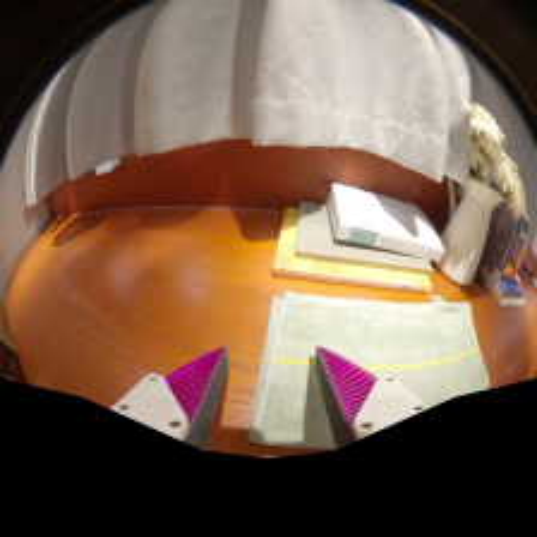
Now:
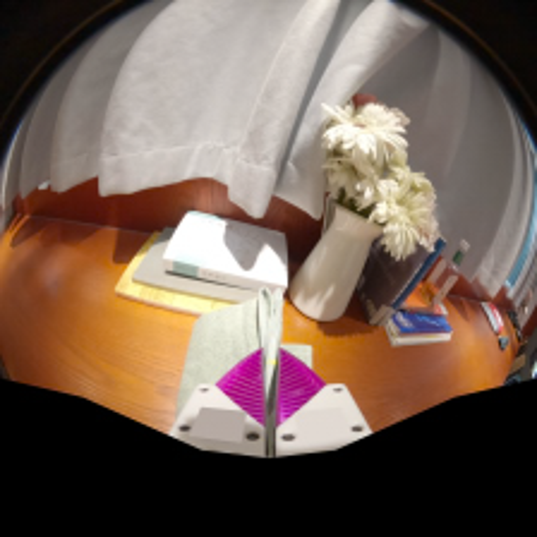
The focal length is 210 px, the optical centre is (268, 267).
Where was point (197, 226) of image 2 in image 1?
[353, 195]
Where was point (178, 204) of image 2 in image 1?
[317, 177]
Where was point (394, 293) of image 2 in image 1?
[502, 257]
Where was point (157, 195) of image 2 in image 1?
[290, 166]
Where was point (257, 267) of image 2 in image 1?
[421, 234]
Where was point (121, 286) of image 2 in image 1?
[280, 262]
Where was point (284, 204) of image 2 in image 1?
[418, 179]
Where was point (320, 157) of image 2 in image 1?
[467, 138]
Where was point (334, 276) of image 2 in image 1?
[474, 241]
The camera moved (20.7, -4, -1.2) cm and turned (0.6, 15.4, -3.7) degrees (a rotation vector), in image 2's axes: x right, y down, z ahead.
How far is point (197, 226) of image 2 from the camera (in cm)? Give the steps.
In image 1: (353, 195)
Lens distortion: too large to triangulate
Estimated depth ~ 39.7 cm
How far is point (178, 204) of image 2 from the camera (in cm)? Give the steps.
In image 1: (317, 177)
Lens distortion: too large to triangulate
Estimated depth ~ 42.7 cm
